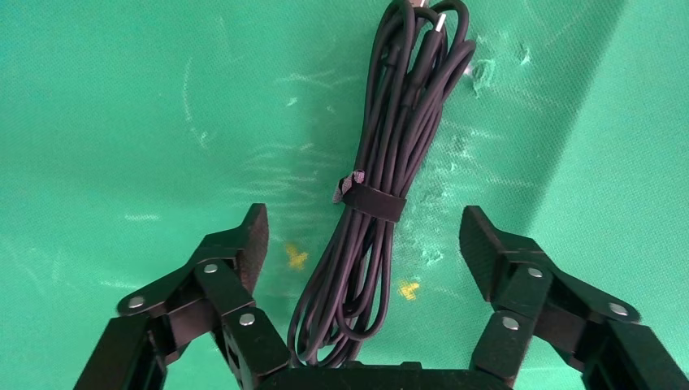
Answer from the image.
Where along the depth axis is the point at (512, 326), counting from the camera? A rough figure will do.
3 in
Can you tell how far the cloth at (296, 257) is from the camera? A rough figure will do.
7 in
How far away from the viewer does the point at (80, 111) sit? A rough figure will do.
7 in
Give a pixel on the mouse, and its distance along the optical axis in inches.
Not in frame
